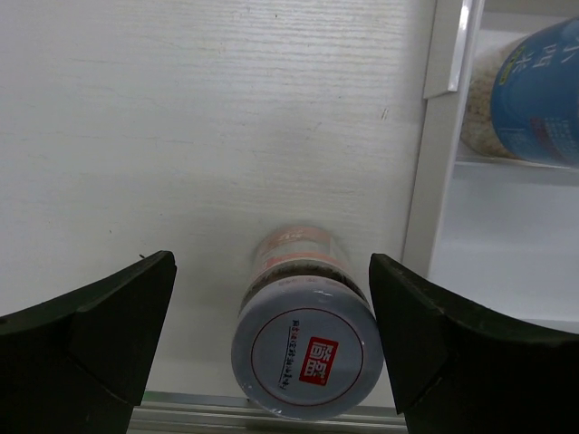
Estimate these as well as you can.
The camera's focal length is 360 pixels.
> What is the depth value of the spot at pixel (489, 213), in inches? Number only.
8.6
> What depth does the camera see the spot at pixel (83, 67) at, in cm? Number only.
20.2
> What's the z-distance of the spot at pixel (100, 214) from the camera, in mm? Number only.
222
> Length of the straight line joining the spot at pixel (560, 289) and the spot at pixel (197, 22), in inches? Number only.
10.9
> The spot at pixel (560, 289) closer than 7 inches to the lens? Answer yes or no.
no
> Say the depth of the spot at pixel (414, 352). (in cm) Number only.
9.6
